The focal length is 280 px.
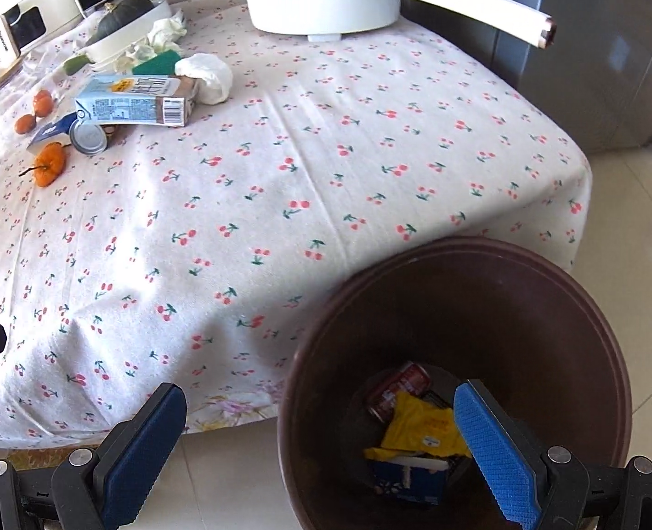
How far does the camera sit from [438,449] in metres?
0.350

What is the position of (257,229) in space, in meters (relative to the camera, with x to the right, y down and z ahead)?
(-0.043, -0.023, 0.206)

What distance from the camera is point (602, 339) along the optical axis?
0.183 meters

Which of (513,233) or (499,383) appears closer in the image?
(513,233)

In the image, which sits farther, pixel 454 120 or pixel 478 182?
pixel 454 120

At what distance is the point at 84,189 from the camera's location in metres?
0.267

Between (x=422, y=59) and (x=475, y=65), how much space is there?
0.068 m

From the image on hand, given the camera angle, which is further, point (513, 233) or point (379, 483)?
point (379, 483)

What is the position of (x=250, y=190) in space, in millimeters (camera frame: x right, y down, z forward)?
(-52, -52, 223)

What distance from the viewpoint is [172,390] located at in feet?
0.307

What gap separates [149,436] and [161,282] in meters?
0.133

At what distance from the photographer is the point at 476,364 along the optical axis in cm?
37.0

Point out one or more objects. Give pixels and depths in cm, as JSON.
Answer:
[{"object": "brown bin", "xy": [460, 305], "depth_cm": 29.0}, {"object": "blue carton", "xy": [410, 480], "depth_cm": 33.7}, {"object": "red can", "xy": [396, 388], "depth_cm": 40.0}, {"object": "yellow wrapper", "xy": [419, 425], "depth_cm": 36.7}]

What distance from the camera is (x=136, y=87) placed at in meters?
0.248

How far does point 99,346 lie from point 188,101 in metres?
0.228

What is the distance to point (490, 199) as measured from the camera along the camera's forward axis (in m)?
0.210

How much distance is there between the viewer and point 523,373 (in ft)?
0.951

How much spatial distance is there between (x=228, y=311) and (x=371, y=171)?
135mm
